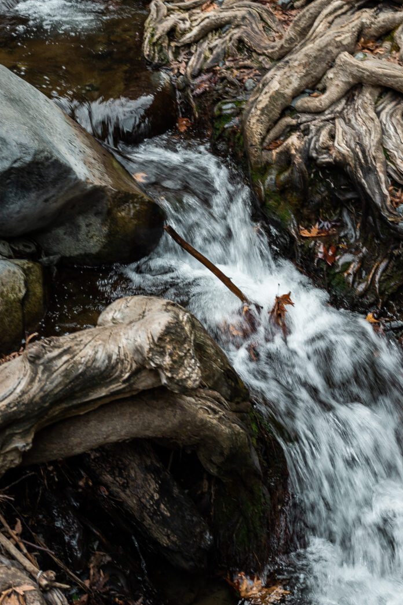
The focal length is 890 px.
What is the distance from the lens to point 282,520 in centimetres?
535

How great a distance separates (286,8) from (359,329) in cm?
317

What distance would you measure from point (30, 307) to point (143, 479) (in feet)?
3.92

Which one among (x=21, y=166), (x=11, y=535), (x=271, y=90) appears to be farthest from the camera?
(x=271, y=90)

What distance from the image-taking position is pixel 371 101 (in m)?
6.08

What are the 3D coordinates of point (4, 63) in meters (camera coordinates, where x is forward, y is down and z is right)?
(7.25, -1.95, -1.60)

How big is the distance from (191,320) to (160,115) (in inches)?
109

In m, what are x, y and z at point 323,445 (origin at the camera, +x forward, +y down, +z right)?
(5.53, 0.85, 0.75)

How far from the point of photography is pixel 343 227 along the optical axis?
6074 millimetres

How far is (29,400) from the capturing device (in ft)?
13.8

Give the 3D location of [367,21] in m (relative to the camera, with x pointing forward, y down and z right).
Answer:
(6.46, -2.13, 1.26)

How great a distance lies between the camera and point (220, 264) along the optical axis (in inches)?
249

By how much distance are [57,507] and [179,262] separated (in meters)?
1.99

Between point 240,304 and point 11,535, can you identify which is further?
point 240,304

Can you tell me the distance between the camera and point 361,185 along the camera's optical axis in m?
5.84

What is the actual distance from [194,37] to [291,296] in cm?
259

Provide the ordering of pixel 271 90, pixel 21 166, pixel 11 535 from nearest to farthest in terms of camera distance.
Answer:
pixel 11 535
pixel 21 166
pixel 271 90

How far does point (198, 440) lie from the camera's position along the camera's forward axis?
4837 millimetres

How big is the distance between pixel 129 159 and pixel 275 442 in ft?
8.40

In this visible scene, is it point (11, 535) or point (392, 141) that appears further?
point (392, 141)

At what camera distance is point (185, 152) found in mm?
6916

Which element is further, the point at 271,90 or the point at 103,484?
the point at 271,90

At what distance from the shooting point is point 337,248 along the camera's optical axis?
605 centimetres
